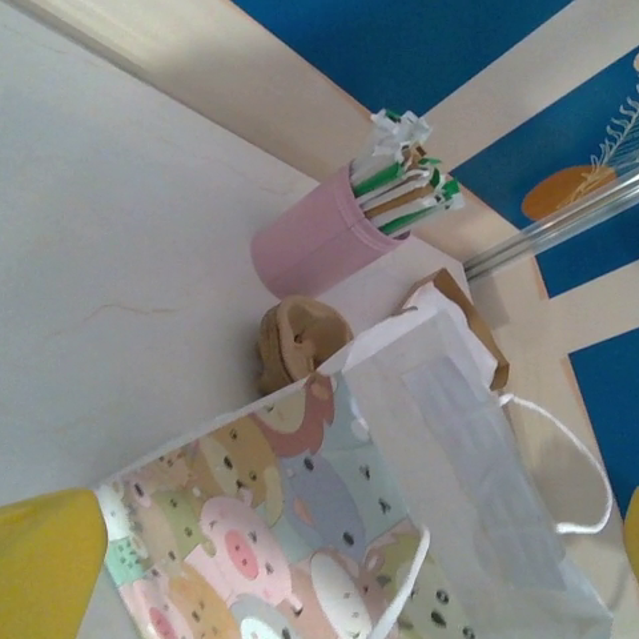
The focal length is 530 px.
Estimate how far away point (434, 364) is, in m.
0.309
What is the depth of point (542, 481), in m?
0.887
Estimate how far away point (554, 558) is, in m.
0.298
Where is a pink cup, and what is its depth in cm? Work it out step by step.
Location: (322, 240)
Edge pixels: (292, 206), (344, 277)
Apparent span = sqrt((344 - 292)^2 + (277 - 206)^2) = 88 px
True span ≈ 9.5 cm
Distance from the camera = focal length * true span / apparent span = 530 * 9.5 / 88 = 57.2 cm
